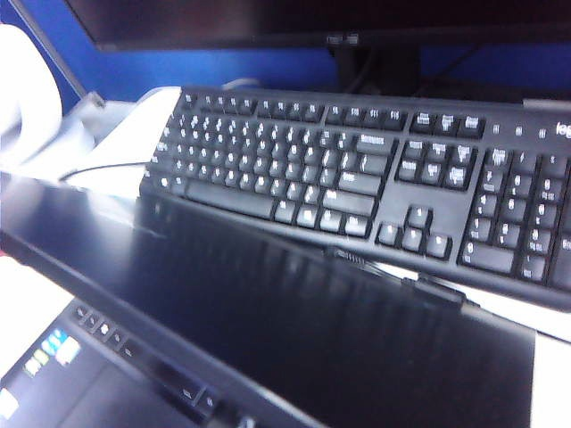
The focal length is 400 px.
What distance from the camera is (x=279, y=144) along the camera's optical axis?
0.397 metres

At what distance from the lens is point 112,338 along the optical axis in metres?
0.341

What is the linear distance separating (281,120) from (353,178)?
0.349 ft

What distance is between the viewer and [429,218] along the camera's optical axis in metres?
0.314

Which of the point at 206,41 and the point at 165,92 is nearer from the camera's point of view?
the point at 206,41

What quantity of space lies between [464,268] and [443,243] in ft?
0.075

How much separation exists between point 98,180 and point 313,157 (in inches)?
12.39

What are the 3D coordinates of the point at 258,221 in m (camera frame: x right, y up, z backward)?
(-0.030, -0.008, -0.380)

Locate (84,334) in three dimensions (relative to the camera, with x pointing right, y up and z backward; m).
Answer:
(-0.178, -0.106, -0.352)

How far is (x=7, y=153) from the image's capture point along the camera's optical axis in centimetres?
61.3

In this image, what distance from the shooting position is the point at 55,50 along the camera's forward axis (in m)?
0.765

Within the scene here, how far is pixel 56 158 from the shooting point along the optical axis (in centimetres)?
61.5

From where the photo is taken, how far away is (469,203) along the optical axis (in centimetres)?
30.8

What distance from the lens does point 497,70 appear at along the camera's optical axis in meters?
0.418

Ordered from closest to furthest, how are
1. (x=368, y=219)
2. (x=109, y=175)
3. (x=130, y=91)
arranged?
(x=368, y=219)
(x=109, y=175)
(x=130, y=91)

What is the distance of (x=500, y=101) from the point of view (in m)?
0.407

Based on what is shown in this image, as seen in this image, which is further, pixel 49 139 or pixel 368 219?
pixel 49 139

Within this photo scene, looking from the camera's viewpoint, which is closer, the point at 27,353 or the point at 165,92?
the point at 27,353

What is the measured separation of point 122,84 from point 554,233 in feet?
2.344

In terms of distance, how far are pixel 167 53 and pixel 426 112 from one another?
1.411ft

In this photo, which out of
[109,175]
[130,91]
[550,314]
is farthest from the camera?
[130,91]

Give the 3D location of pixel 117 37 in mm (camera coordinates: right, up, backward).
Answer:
(-184, 186, -433)

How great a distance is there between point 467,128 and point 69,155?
1.831 feet
